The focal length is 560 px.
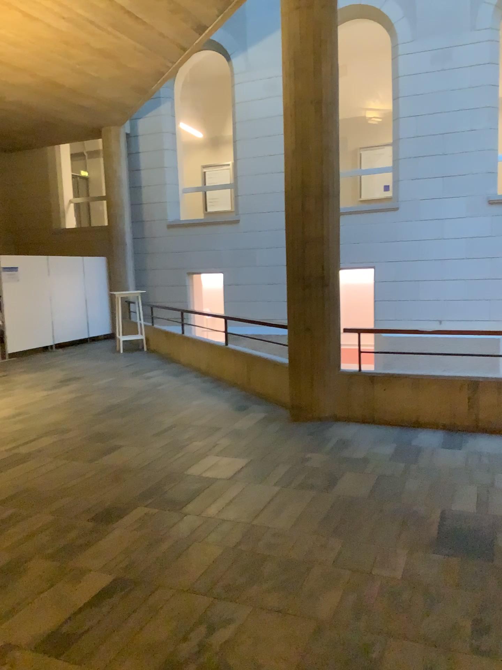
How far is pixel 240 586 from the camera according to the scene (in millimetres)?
2711

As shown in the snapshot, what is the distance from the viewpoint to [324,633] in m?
2.36

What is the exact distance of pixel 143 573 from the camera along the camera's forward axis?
9.36ft

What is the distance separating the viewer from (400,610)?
249 centimetres

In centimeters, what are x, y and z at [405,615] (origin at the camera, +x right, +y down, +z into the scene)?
(69, 127, 246)

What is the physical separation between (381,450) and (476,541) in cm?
160

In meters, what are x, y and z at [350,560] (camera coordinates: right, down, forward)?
(0.53, 1.22, 2.92)

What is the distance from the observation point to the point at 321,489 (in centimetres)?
385

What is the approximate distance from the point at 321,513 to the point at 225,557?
77 cm

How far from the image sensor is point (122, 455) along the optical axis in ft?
15.3

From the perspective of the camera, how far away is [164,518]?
3479 mm

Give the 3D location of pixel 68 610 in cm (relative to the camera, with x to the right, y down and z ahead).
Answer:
(-84, 130, 257)

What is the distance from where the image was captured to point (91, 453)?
4.74m

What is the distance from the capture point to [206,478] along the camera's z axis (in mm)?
4113
